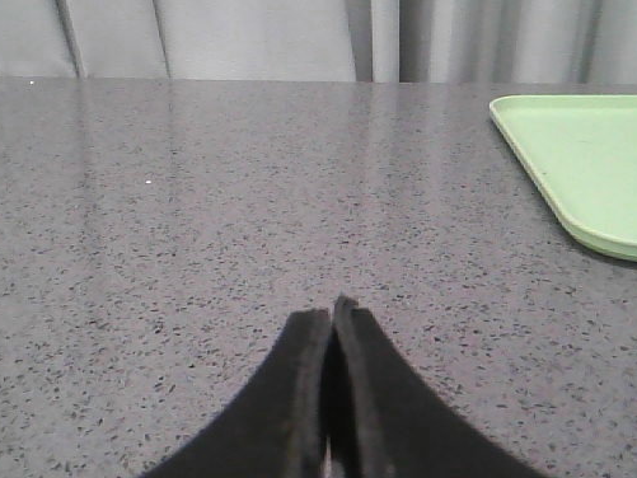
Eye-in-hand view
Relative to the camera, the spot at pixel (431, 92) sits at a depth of 23.1in.
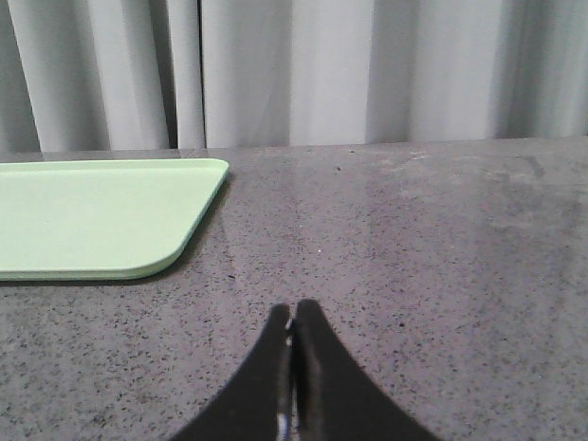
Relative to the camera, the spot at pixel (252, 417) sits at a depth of 2.7in.
